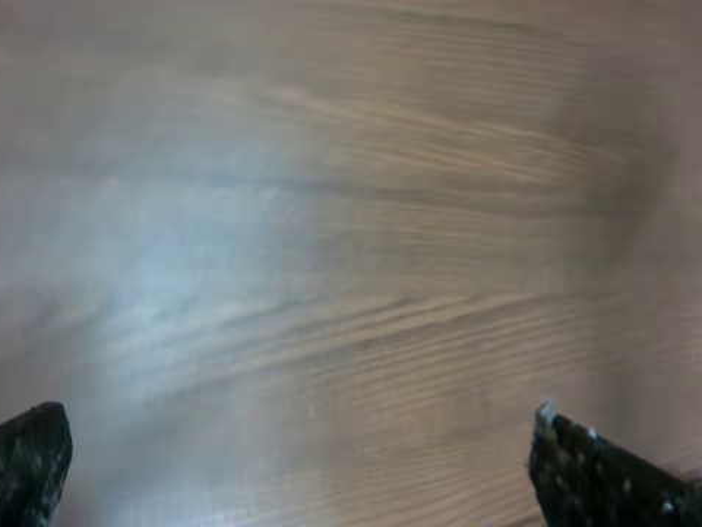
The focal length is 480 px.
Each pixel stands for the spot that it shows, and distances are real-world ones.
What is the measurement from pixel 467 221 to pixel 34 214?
13.33 inches

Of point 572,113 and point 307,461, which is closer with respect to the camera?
point 307,461

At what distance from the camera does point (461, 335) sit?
41.7cm

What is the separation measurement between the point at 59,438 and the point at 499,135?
1.514 ft

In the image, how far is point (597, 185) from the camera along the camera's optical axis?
0.539 meters

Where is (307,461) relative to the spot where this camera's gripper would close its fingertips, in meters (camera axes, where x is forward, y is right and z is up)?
(0.238, -0.021, -0.106)

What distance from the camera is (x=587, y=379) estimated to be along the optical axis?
0.490m

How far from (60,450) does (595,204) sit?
21.93 inches

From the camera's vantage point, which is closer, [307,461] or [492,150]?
[307,461]

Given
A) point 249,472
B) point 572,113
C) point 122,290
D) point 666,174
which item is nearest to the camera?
point 122,290

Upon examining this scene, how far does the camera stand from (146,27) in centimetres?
31.3

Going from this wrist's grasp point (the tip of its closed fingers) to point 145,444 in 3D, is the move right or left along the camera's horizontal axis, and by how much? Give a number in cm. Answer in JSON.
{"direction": "left", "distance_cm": 11.7}

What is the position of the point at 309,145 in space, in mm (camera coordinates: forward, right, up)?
(366, -33, 91)

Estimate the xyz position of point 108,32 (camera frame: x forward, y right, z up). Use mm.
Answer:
(300, -160, 153)

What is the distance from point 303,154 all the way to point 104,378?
0.209 m

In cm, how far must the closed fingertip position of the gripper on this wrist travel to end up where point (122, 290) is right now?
23.3

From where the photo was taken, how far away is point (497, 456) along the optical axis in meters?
0.420

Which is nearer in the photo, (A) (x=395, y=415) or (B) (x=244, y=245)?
(B) (x=244, y=245)

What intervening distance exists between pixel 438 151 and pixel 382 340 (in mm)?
176

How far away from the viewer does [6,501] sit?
2.87 inches

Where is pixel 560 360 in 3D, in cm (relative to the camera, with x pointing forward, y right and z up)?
(47.5, 20.1, -9.4)

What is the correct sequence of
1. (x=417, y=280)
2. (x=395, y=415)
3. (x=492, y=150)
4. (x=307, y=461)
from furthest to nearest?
(x=492, y=150), (x=417, y=280), (x=395, y=415), (x=307, y=461)

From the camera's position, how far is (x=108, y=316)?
27.9 centimetres

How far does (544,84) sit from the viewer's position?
0.517m

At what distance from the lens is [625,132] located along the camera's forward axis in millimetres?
579

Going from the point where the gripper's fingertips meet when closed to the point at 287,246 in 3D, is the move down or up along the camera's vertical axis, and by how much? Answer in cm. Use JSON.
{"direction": "up", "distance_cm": 4.6}

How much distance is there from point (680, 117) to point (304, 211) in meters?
0.556
